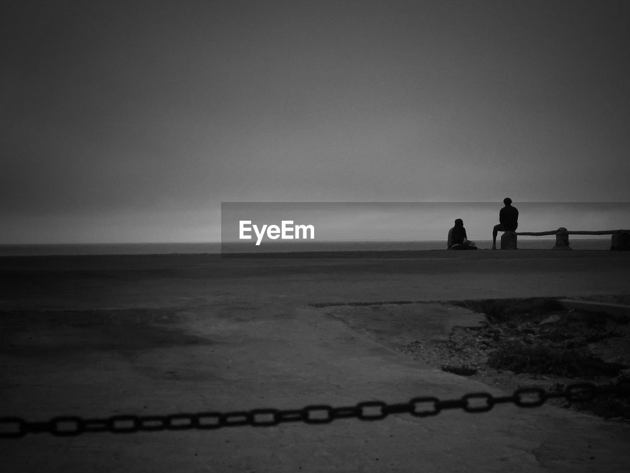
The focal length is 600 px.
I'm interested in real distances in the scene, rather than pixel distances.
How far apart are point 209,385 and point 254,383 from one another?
0.44m

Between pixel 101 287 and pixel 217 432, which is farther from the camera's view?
pixel 101 287

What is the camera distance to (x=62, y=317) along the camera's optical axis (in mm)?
8840

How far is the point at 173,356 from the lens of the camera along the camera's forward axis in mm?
6982

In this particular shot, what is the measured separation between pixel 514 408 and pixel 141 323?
5.34 meters

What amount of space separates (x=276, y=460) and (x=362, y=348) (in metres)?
3.34

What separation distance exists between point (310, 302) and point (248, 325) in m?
1.72

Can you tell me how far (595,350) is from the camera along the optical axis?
804 cm

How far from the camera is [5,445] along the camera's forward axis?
14.3ft

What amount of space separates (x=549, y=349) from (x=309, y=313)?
342 cm

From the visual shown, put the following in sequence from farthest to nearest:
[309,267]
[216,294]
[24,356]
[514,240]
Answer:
[514,240], [309,267], [216,294], [24,356]

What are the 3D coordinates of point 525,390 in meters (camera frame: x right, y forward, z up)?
(1.22, 3.44, -0.89)

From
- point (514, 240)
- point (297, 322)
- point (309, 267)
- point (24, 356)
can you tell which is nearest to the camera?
point (24, 356)

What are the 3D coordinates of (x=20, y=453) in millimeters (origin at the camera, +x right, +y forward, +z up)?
(-2019, 4206, -1485)

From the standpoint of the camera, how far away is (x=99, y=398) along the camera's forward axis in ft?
17.8

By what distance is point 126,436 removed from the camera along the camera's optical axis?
459 cm

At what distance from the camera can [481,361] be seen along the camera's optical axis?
785 centimetres

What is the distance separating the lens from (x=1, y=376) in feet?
20.1

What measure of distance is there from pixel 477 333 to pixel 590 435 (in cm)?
416

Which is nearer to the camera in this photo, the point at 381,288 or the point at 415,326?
the point at 415,326

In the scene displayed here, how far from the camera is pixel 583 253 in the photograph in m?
22.1

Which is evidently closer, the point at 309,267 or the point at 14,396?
the point at 14,396

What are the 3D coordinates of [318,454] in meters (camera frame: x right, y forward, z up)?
(0.03, 4.21, -1.52)
